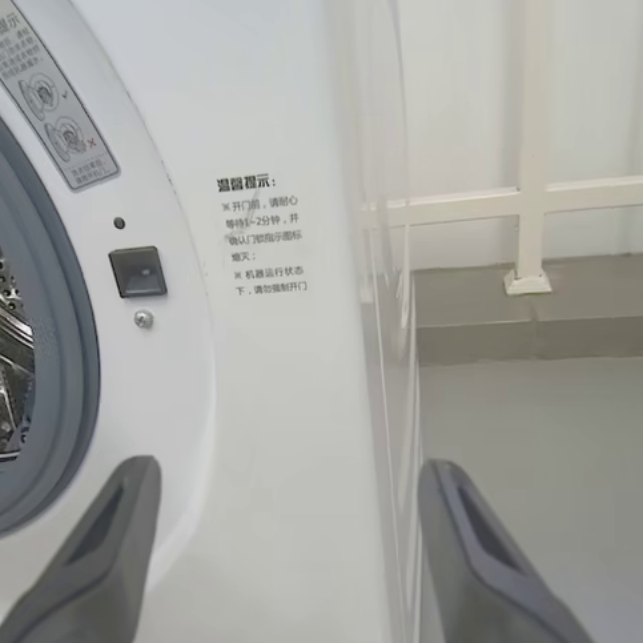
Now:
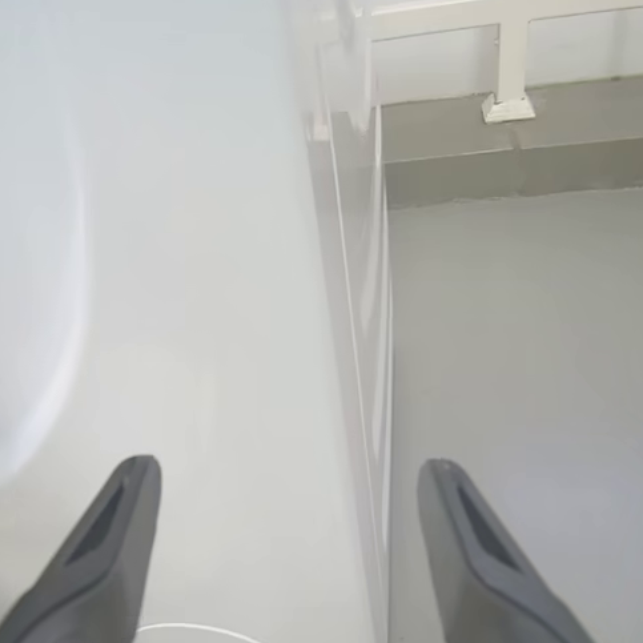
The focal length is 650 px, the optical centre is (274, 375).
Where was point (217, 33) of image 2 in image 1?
[315, 351]
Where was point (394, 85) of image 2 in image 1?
[427, 256]
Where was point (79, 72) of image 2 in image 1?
[226, 363]
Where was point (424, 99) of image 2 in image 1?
[454, 269]
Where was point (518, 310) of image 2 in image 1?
[538, 468]
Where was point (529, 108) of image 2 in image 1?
[546, 283]
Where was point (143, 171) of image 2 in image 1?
[258, 419]
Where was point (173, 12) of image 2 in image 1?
[289, 338]
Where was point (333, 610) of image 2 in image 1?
out of view
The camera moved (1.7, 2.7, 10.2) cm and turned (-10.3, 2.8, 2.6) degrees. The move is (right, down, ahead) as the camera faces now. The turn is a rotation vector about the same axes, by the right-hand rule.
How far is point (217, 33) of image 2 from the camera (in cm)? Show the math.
Match in image 1: (315, 351)
Lens distortion: small
With the camera's turn undone = (315, 351) rotated by (10.3, -2.8, -2.6) degrees = (280, 231)
Parallax in y = 231 - 33 = 198 px
Pixels from centre = 231 - 375 = -144 px
Depth = (focal length · move down - pixels from centre · move ahead) / parallax = (650 · 2.7 - (-144) · 10.2) / 198 = (1755 - (-1468.8)) / 198 = 3223.8 / 198 = 16.3 cm
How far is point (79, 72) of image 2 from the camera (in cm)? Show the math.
Match in image 1: (226, 363)
Lens distortion: small
With the camera's turn undone = (226, 363) rotated by (10.3, -2.8, -2.6) degrees = (189, 247)
Parallax in y = 247 - 72 = 175 px
Pixels from centre = 247 - 375 = -128 px
Depth = (focal length · move down - pixels from centre · move ahead) / parallax = (650 · 2.7 - (-128) · 10.2) / 175 = (1755 - (-1305.6)) / 175 = 3060.6 / 175 = 17.5 cm
